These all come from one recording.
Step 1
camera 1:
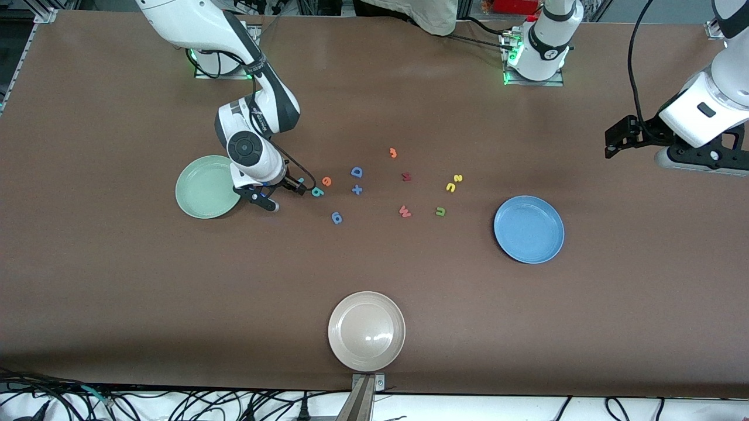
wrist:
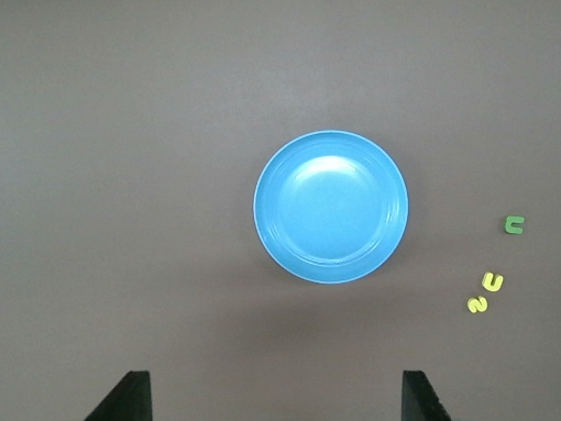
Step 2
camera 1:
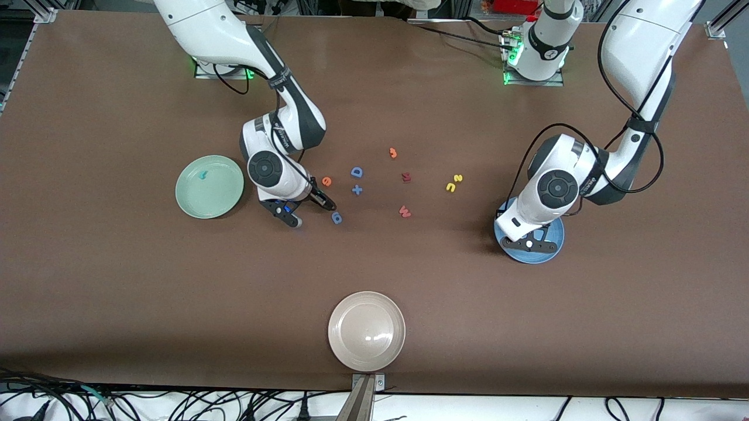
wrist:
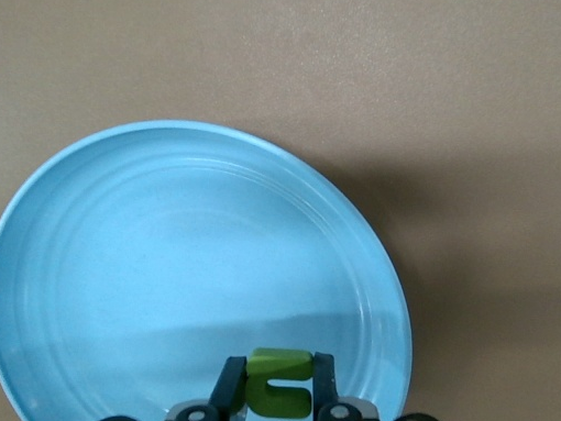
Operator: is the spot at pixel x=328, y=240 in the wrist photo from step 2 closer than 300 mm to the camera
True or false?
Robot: True.
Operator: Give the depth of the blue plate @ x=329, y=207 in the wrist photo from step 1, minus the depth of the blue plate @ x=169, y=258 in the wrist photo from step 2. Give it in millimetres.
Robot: 358 mm.
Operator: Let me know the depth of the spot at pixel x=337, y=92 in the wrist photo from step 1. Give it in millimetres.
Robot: ~553 mm.
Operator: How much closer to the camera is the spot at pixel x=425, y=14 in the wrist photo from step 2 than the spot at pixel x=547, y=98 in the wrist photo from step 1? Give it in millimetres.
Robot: 366 mm.
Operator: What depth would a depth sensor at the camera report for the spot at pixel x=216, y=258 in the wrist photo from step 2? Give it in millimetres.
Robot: ~199 mm.
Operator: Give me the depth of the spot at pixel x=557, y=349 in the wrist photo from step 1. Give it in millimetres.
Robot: ~568 mm.
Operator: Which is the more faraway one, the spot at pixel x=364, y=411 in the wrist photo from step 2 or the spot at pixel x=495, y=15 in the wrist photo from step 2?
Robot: The spot at pixel x=495, y=15 in the wrist photo from step 2.
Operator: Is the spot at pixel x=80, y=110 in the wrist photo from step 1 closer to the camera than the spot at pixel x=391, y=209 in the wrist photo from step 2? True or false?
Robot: False.
